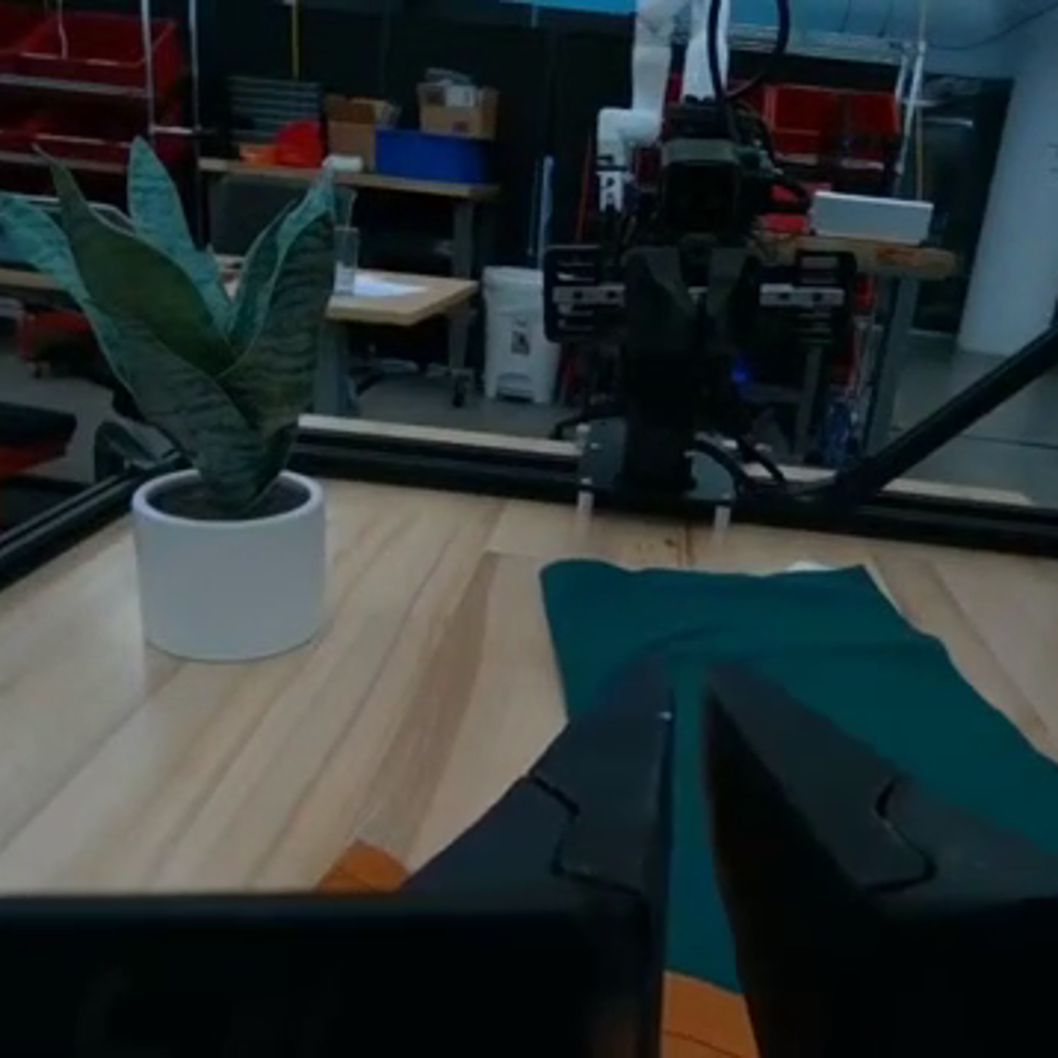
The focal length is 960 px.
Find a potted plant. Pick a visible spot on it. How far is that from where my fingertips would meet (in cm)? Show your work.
Where the fingertips would meet: pixel (689, 709), depth ≈ 11.0 cm
Potted plant: pixel (211, 353), depth ≈ 42.7 cm
Forward = object depth - fingertip depth = 42.7 - 11.0 = 31.7 cm
Right of the fingertips ≈ -18.4 cm
Down from the fingertips ≈ -10.3 cm
Total distance = √(forward² + right² + down²) = √(31.7² + (-18.4)² + (-10.3)²) = 38.1 cm
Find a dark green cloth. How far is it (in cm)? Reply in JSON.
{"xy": [808, 625], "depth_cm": 57.9}
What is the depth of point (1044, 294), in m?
5.042
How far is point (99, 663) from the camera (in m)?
0.471
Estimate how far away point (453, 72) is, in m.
4.490
